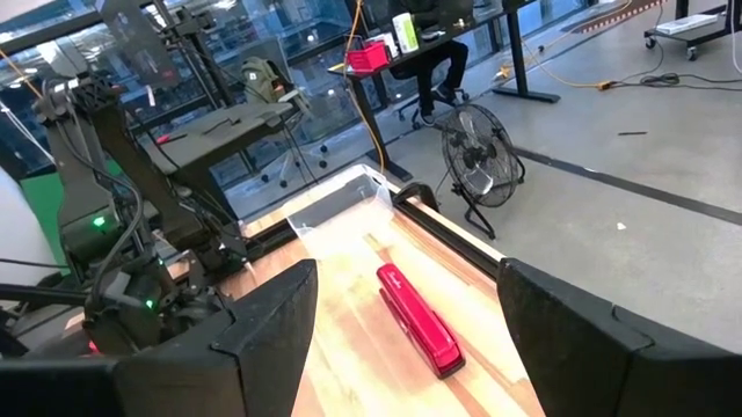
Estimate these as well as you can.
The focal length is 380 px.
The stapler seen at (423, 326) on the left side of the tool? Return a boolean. false
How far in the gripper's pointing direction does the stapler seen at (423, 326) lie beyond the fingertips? 0.267 m
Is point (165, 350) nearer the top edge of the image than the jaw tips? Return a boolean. false
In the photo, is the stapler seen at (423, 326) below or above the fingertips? below
